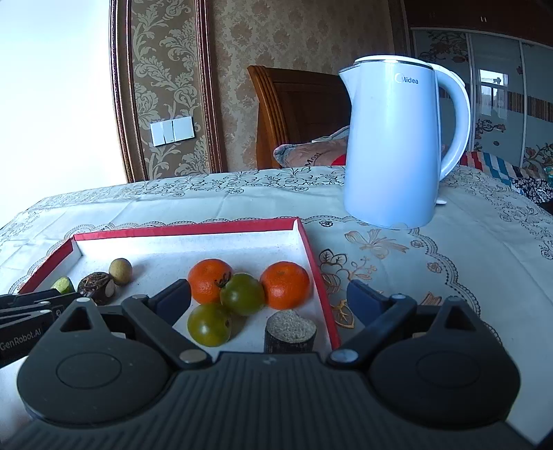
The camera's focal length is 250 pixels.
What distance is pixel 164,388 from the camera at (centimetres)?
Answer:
4.3 cm
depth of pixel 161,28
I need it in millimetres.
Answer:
722 mm
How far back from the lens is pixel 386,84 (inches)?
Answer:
10.5 in
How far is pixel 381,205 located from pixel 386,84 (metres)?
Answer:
0.159 m
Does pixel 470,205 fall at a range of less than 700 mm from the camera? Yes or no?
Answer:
yes
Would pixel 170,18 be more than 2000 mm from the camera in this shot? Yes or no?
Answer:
no
